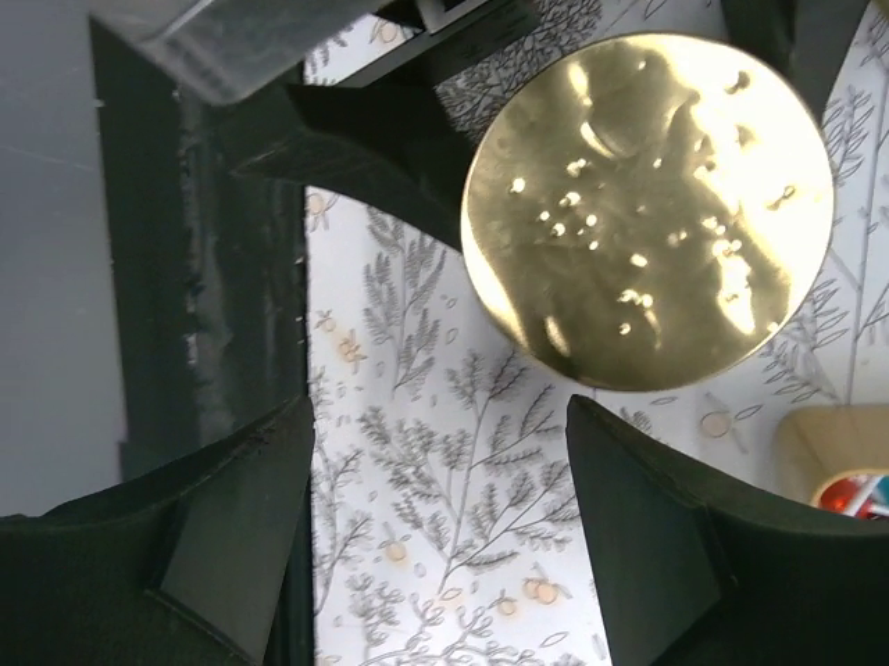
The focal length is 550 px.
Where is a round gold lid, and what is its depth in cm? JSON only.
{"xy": [649, 190], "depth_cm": 12.2}
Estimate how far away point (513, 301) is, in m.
0.136
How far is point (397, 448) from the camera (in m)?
0.240
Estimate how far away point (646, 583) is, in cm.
9.0
